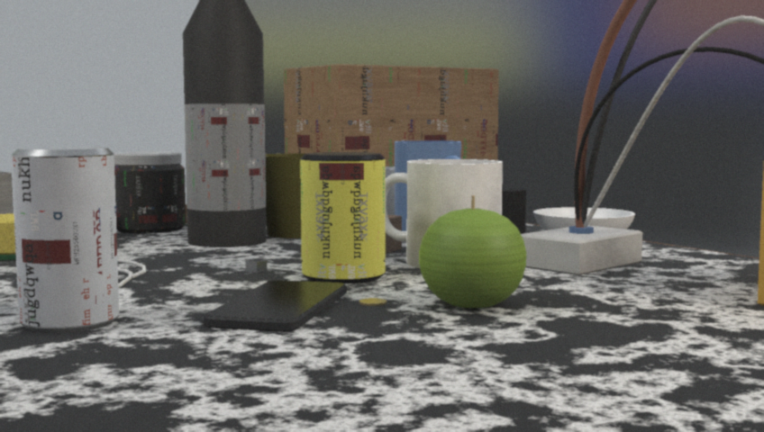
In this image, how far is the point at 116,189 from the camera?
1117 mm

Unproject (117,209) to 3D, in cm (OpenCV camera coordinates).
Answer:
(-32.1, -0.8, 111.9)

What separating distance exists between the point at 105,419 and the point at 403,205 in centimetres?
64.0

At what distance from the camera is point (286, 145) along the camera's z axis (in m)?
3.44

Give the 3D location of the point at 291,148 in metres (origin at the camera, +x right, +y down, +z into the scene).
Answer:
(-0.335, -0.248, 3.413)

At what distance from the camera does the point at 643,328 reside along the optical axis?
62.7 centimetres

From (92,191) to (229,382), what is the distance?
0.19m

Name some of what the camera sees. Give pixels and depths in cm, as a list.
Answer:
- can (65, 238): 60.4 cm
- phone (276, 306): 65.9 cm

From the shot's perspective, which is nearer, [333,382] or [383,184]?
[333,382]

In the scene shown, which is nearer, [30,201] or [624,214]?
[30,201]

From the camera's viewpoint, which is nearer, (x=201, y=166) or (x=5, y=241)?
(x=5, y=241)

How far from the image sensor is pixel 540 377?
51.0 cm

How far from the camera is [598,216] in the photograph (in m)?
1.09

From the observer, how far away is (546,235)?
0.86m

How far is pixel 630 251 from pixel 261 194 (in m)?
0.40

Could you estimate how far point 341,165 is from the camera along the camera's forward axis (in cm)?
77.3

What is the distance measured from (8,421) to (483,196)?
50.8 cm

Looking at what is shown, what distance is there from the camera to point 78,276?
0.61m
